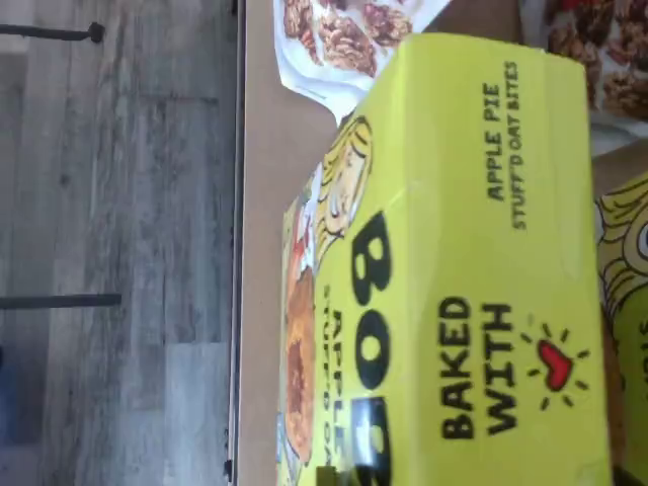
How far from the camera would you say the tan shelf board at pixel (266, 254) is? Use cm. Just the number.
28.1
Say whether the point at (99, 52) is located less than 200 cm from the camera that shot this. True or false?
True.
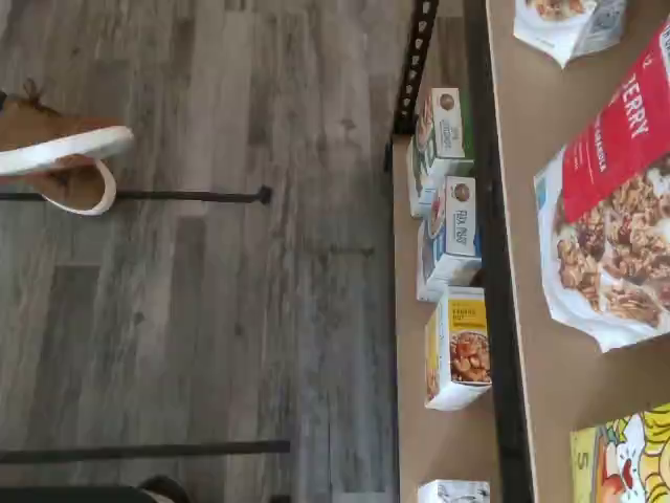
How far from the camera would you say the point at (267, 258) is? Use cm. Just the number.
113.0
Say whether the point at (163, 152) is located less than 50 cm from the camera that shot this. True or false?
False.
